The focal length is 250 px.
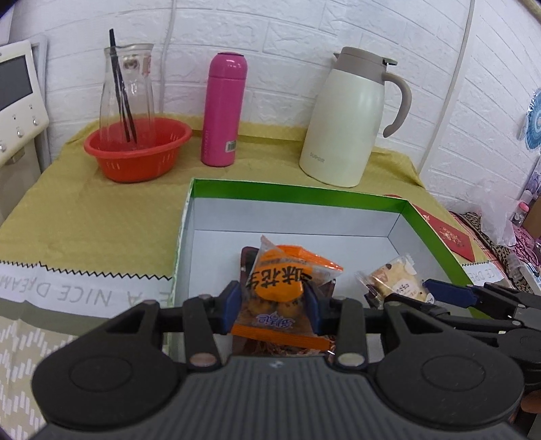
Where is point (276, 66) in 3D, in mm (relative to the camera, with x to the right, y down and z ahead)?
(-5, -305, 416)

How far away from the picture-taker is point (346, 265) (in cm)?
29.4

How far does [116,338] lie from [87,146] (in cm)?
36.4

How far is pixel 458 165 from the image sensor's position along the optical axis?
2.117 feet

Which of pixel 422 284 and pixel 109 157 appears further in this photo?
pixel 109 157

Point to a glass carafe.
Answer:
[126, 91]

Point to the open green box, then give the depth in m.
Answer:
[297, 195], 0.281 m

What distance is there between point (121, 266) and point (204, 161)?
10.23 inches

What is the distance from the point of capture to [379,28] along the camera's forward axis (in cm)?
37.9

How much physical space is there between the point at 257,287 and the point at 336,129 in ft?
1.146

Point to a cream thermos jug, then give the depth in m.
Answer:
[351, 118], 0.393 m

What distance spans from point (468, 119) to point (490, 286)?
0.646 metres

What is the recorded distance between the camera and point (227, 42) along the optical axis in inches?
14.52

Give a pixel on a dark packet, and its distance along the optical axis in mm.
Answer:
(246, 260), 239 mm

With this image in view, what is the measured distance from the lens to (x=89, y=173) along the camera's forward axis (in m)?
0.329

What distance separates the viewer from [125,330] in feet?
0.244

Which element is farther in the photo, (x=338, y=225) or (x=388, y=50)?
(x=388, y=50)

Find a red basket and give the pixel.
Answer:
[138,149]

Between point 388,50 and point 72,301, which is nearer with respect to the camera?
point 72,301

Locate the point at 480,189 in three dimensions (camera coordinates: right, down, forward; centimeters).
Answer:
(77.3, -13.5, 72.9)

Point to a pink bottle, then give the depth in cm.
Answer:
[223, 108], 37.2 cm

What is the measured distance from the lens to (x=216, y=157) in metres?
0.418

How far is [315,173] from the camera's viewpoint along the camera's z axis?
0.464 meters
